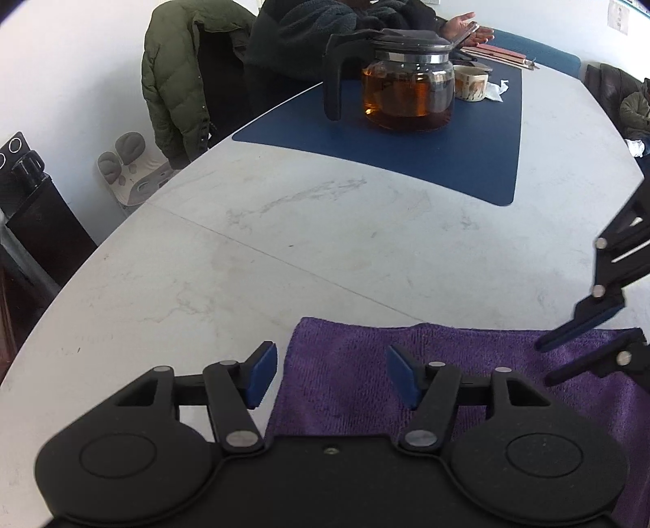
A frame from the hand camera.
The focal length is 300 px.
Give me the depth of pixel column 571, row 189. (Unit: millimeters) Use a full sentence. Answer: The estimated depth of pixel column 571, row 189 from the camera is 266 millimeters.
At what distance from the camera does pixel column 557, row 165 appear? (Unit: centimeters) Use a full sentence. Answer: Pixel column 557, row 165 appears at a camera distance of 29.6 centimeters.
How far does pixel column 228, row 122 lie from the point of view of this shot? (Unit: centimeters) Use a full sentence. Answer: Pixel column 228, row 122 appears at a camera distance of 90.2 centimeters.
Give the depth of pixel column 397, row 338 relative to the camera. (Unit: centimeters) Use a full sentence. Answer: The camera sees pixel column 397, row 338 at a depth of 18.3 centimeters.
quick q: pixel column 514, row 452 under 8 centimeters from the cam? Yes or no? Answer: yes
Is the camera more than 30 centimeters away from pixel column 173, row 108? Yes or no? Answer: yes
